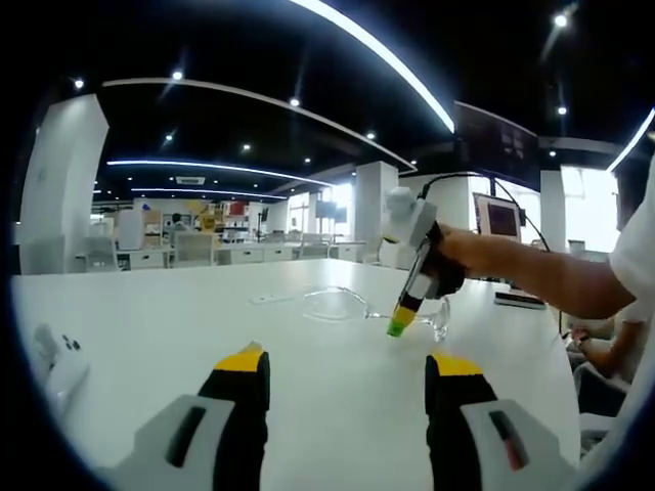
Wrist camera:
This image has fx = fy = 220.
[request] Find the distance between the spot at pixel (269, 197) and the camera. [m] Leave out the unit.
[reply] 5.645
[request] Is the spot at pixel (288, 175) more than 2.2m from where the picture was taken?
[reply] yes
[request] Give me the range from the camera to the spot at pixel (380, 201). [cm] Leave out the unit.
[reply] 431.7
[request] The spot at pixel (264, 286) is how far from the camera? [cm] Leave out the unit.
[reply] 63.1
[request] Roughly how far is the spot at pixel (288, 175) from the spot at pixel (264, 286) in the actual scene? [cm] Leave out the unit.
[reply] 515.4
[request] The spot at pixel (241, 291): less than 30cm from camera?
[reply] no
